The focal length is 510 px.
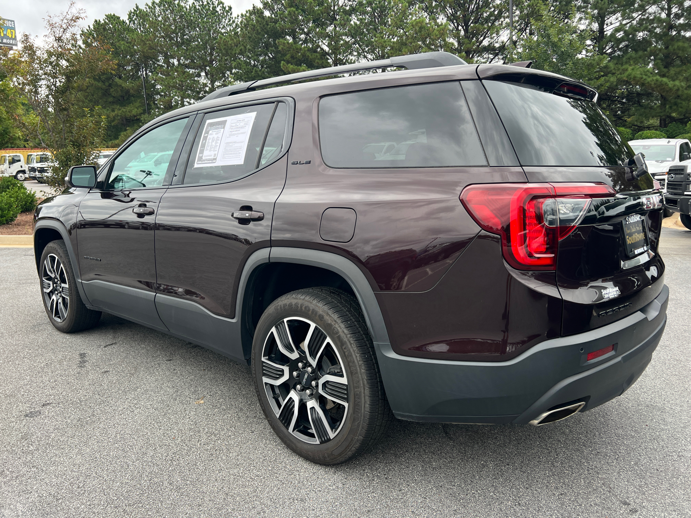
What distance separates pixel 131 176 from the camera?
3709 millimetres

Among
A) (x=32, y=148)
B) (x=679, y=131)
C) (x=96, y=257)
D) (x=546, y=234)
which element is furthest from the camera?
(x=679, y=131)

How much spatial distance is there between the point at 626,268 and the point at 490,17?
3340 centimetres

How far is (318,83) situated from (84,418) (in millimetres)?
2310

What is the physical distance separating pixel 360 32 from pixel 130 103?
1019 inches

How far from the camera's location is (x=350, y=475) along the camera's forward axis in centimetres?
240

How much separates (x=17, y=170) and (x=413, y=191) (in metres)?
42.6

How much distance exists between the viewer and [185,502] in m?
2.21

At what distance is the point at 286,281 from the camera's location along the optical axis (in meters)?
2.80

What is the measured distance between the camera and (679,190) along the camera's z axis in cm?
925

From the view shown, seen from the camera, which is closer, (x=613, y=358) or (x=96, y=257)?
(x=613, y=358)

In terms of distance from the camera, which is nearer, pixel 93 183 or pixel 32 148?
pixel 93 183

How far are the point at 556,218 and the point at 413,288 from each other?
1.93 ft

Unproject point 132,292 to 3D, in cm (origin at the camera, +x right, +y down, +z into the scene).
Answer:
(-147, 23, 352)

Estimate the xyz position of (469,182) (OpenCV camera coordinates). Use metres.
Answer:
(0.48, -0.30, 1.98)

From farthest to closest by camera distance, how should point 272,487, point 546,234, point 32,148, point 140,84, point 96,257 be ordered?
point 140,84 > point 32,148 > point 96,257 > point 272,487 > point 546,234

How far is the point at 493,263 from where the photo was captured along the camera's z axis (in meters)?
1.88

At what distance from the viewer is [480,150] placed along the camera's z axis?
6.66 ft

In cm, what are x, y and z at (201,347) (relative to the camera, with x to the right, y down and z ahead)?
(-119, 73, 420)

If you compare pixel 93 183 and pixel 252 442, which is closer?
pixel 252 442

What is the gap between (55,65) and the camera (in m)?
11.9

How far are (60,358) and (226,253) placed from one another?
2.09 metres

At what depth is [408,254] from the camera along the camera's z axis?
80.6 inches
